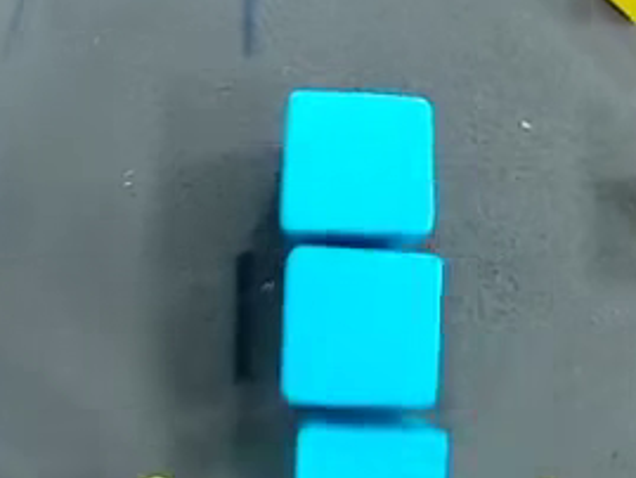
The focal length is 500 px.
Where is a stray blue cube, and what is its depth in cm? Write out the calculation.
Pixel: (360, 306)
Endpoints: (359, 408), (364, 250)
Size in the image = √((364 − 359)² + (408 − 250)²) = 158 px
Real size ≈ 3.1 cm
Depth = focal length × real size ÷ size in the image = 500 × 3.1 ÷ 158 = 9.8 cm
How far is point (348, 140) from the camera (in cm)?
9.6
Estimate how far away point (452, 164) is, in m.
0.129
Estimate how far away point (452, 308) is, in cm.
12.7
